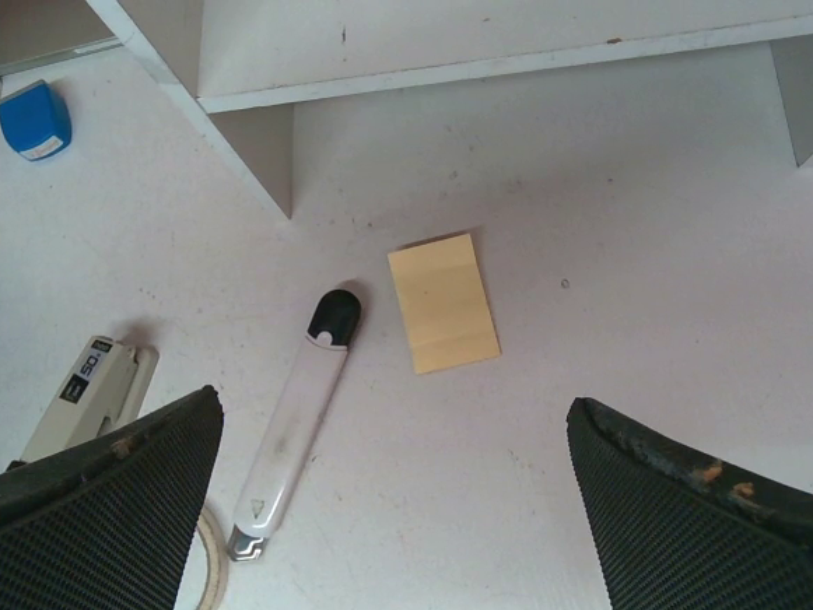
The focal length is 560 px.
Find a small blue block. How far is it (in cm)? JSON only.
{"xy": [32, 115], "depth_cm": 40.0}
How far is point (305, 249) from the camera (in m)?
0.361
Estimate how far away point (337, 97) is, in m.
0.383
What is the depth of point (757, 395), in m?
0.297
